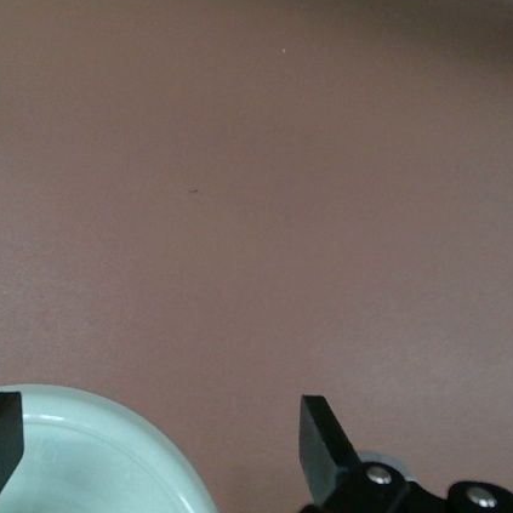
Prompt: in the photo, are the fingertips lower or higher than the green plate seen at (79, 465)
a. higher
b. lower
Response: a.

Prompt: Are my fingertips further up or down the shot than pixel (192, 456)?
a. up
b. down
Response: a.

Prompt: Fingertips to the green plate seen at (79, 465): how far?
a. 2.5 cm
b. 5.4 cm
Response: b.

